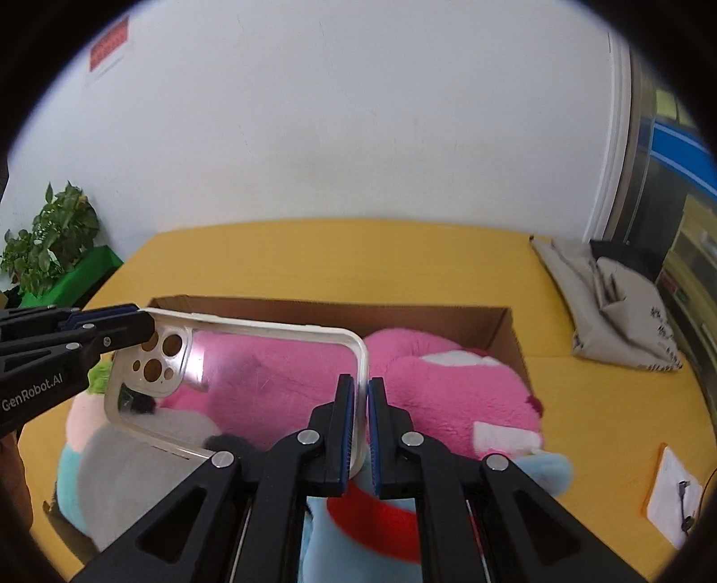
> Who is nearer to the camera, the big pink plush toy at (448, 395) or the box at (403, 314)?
the big pink plush toy
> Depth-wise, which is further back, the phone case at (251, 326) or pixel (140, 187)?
pixel (140, 187)
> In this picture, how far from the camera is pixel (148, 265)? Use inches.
approx. 21.6 in
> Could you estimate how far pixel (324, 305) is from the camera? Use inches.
approx. 11.1 in
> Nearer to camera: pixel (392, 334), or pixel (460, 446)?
pixel (460, 446)
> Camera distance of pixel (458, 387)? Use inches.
approx. 6.3 in
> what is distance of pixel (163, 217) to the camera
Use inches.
approx. 26.1 in
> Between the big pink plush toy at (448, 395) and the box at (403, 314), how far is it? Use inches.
approx. 5.1 in
